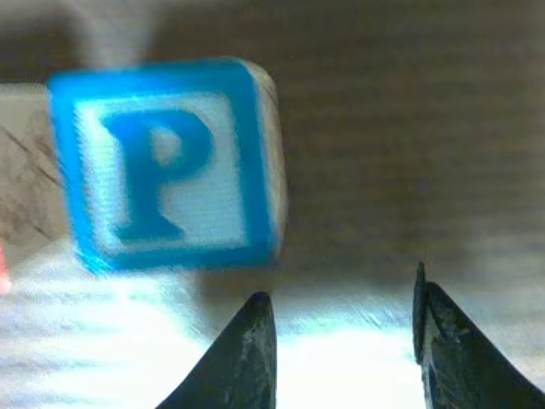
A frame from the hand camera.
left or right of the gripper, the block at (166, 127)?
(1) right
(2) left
(2)
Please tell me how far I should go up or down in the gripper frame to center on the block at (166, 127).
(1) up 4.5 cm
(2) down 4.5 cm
(1)
